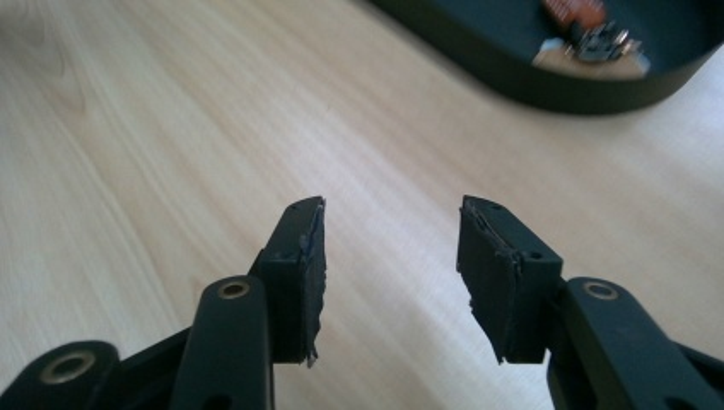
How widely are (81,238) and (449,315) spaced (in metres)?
0.186

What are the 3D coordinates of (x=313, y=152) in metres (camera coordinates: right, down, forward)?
(-0.026, -0.028, 0.199)

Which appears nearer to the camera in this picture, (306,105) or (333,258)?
(333,258)

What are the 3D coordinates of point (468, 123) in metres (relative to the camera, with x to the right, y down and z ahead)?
(0.058, -0.043, 0.199)

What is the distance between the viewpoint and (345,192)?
0.615 feet

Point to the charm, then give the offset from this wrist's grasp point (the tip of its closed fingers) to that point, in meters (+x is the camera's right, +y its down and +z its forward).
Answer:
[588, 38], offset (0.117, -0.098, 0.091)

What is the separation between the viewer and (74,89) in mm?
233

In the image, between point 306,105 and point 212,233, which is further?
point 306,105

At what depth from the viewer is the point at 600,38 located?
0.667ft

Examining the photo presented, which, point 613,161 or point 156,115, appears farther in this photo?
point 156,115

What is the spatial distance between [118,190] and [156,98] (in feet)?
0.207

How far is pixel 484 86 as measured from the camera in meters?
0.209

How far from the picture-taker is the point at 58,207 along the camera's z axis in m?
0.197

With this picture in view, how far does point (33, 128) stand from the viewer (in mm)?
222

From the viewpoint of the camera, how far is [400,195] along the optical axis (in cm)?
18.4

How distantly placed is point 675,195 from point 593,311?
157 millimetres

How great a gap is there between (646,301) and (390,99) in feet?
0.506

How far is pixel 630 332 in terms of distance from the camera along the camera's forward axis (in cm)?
5.7
